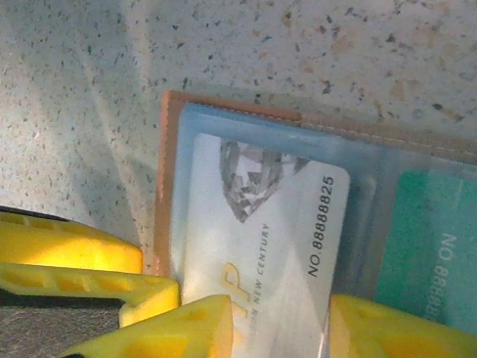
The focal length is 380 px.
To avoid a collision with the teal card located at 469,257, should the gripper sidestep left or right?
left
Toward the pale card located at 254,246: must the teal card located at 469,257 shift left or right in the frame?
left
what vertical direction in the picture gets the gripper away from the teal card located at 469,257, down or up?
down
